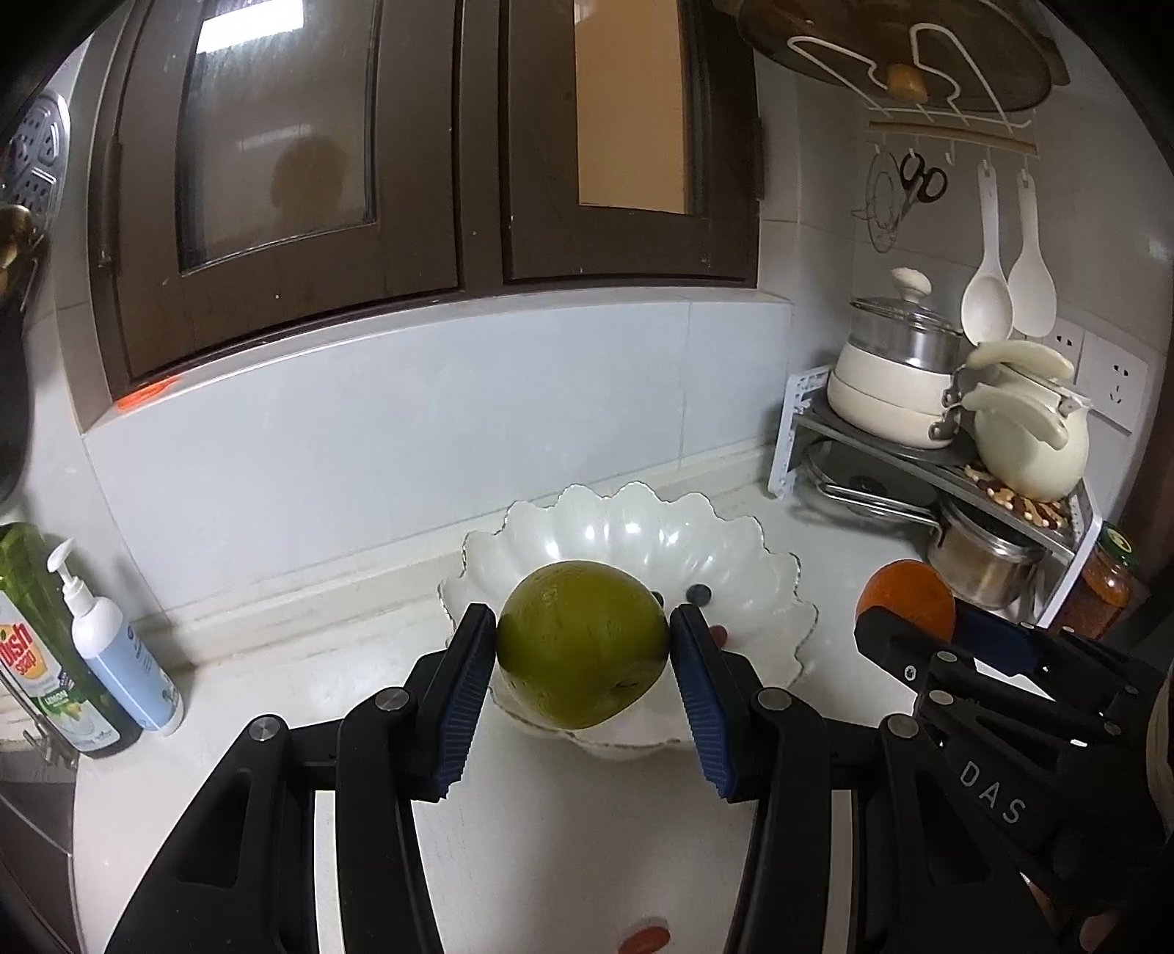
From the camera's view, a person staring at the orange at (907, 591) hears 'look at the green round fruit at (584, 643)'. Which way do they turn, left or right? Left
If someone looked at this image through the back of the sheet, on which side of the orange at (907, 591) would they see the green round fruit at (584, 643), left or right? Right
